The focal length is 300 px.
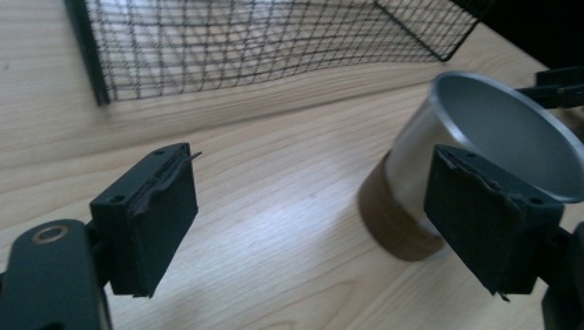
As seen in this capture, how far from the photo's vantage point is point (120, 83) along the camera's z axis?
201 mm

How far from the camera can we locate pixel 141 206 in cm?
7.0

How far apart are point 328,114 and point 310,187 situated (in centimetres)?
7.6

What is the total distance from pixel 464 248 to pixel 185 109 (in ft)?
0.59

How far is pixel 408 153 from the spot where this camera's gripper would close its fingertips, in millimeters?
60

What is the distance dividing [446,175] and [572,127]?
37.9 cm

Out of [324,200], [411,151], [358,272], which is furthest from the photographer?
[324,200]

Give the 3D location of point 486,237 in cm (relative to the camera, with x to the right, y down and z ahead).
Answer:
(5.0, 1.9, 7.7)

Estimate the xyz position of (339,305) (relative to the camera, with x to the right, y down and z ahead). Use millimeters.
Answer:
(24, 71, 150)

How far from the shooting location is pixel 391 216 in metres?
0.16

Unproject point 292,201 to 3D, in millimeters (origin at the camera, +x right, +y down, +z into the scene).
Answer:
(0, 22, 180)

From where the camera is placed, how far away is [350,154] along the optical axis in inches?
8.59

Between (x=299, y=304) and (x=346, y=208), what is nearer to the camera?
(x=299, y=304)

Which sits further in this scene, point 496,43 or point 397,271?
point 496,43

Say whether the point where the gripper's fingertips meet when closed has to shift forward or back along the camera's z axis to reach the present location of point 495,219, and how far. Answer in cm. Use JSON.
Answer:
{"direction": "back", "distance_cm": 3.4}

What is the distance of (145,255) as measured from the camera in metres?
0.07

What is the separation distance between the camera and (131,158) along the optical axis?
170 millimetres

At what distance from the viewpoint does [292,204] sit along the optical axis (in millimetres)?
179

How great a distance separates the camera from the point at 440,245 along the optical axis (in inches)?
6.02

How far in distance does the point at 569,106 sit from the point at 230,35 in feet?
1.09

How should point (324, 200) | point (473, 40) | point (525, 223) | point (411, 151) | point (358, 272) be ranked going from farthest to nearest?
point (473, 40) > point (324, 200) > point (358, 272) > point (411, 151) > point (525, 223)

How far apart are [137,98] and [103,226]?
154 mm

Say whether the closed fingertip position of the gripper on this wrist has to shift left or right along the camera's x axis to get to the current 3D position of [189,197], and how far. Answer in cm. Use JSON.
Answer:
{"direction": "left", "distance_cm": 3.9}

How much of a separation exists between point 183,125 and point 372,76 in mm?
191

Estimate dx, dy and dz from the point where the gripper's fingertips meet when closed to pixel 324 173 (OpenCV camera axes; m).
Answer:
(0.017, 0.010, 0.092)

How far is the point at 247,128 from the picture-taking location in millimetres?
207

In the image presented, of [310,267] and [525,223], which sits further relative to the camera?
[310,267]
